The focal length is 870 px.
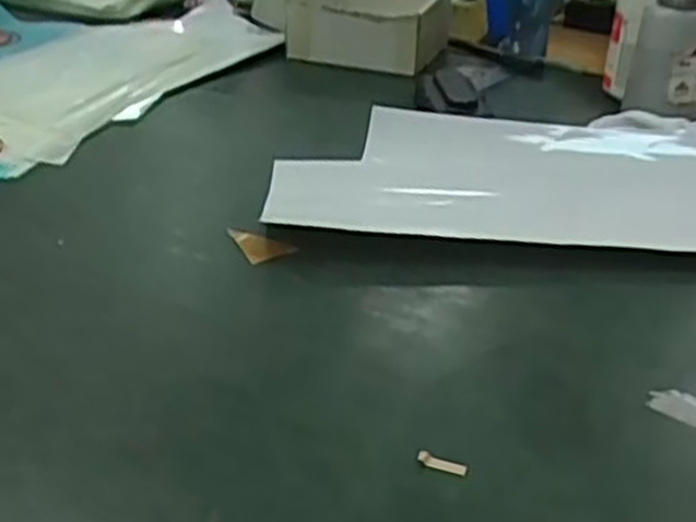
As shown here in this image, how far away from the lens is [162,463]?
1.215 ft

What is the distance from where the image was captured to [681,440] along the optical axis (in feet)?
1.322

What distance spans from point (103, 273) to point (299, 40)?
415 millimetres

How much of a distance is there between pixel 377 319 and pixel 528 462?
0.398 ft

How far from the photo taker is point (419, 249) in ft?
1.757

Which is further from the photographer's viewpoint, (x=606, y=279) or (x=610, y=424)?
(x=606, y=279)

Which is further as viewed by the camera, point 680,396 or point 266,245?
point 266,245

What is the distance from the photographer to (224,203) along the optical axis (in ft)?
1.917

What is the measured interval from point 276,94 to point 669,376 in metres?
0.454

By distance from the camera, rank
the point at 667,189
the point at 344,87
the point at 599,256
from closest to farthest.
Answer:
the point at 599,256, the point at 667,189, the point at 344,87

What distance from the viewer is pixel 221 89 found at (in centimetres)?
77.3

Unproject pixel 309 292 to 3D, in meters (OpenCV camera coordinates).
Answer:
(-0.022, 0.018, 0.503)

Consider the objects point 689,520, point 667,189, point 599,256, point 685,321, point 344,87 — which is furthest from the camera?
point 344,87

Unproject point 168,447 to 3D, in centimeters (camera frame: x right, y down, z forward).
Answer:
(-7.9, 8.2, 38.1)

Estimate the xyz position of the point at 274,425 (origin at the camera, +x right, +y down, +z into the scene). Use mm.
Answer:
(-34, 77, 403)

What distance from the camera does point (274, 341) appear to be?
0.459 metres

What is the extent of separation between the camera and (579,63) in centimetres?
88.6

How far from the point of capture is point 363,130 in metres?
0.667

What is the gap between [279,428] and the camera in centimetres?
40.1

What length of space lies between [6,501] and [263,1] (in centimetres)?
67.3

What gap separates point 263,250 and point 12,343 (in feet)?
0.521

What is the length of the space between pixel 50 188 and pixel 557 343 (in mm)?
363
